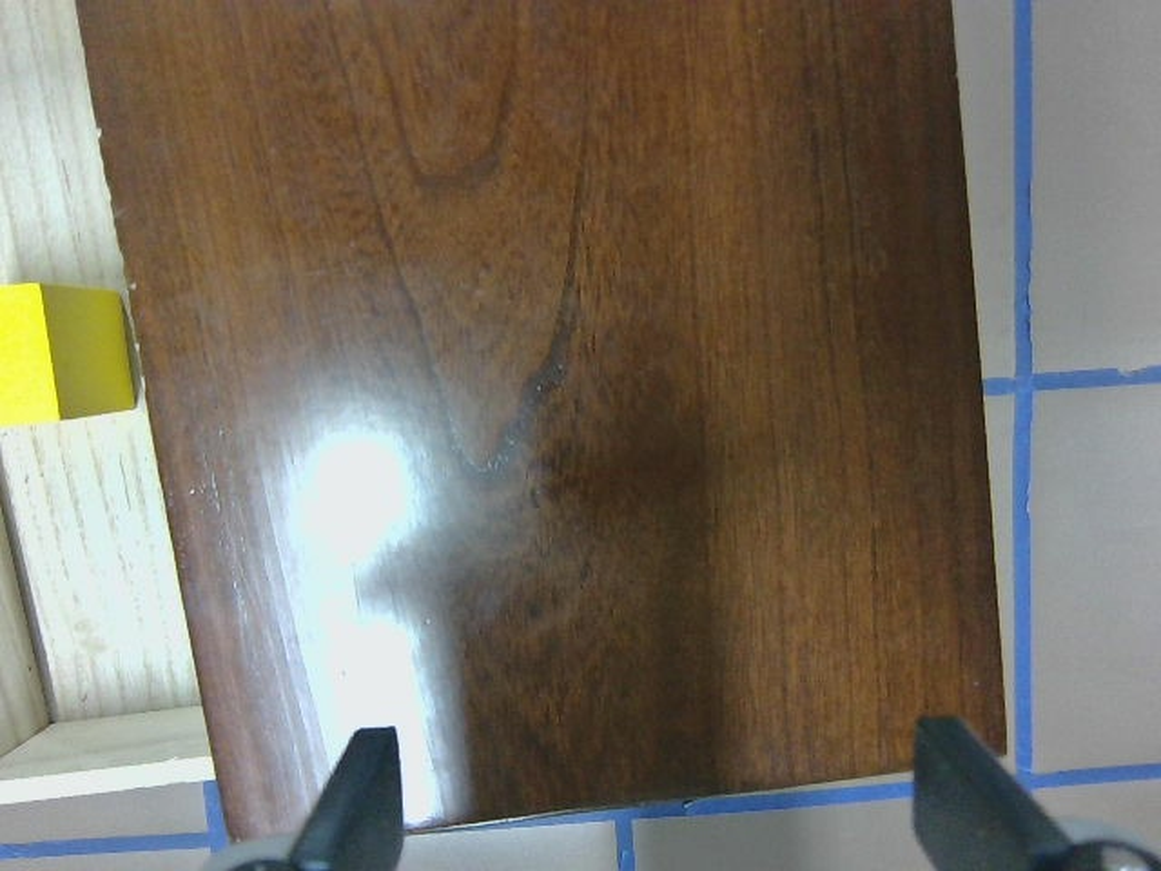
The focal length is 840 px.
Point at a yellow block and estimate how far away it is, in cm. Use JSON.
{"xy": [62, 334], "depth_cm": 30.4}
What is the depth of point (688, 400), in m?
0.26
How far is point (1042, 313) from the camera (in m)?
0.47
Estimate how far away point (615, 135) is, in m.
0.25
